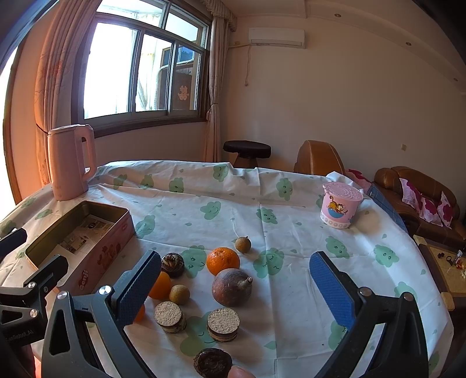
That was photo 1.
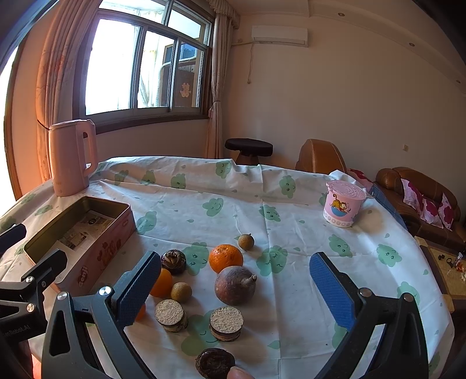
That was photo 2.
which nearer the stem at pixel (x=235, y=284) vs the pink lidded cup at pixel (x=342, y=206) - the stem
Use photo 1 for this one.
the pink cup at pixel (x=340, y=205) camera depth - 0.3 m
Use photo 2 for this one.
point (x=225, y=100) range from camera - 2.3 m
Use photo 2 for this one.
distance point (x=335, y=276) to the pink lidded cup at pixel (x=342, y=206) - 0.3 m
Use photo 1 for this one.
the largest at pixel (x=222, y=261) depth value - 0.2 m
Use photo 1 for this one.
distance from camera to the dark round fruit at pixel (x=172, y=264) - 0.2 m
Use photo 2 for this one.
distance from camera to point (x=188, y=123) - 1.9 m
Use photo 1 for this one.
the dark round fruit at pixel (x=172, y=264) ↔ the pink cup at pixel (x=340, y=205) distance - 0.3 m
